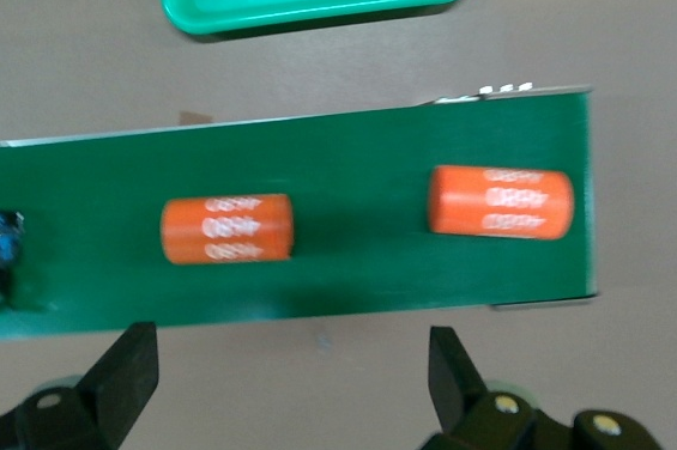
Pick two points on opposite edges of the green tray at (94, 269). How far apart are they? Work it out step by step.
Physical span: about 41.9 cm
Edge pixels: (25, 234), (591, 194)
Span in the image = sqrt((591 - 25)^2 + (234 - 194)^2) = 567 px
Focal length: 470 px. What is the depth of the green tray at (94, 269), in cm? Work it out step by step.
Depth = focal length * physical span / span in the image = 470 * 41.9 / 567 = 34.7 cm
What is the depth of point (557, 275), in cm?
34.0
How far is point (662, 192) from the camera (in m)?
0.395
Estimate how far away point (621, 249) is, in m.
0.401
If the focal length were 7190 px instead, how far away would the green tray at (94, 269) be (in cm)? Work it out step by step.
Depth = focal length * physical span / span in the image = 7190 * 41.9 / 567 = 531.3 cm
